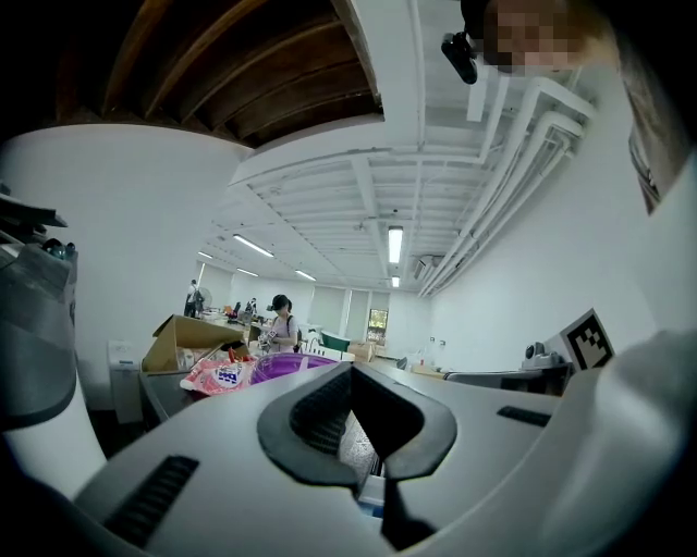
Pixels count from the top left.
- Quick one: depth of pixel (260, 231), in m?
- About 3.19m
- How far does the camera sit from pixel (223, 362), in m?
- About 0.43m
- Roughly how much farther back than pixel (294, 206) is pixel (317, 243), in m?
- About 1.19m
